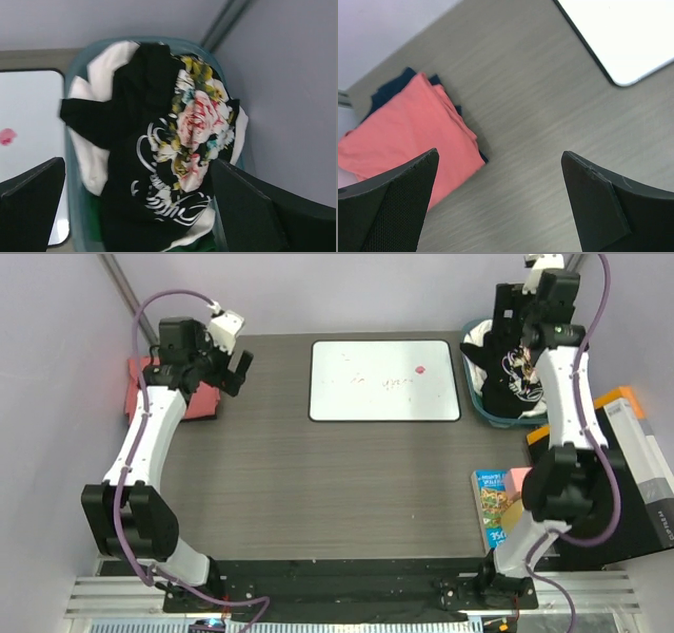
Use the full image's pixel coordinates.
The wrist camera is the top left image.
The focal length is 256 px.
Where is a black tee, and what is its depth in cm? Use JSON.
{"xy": [128, 105], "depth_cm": 35.0}
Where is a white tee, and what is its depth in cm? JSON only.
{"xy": [95, 163], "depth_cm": 38.3}
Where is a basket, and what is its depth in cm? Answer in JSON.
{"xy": [79, 236], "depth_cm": 34.5}
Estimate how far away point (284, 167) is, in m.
0.358
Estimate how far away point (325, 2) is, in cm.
27.9
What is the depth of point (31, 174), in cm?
10.9
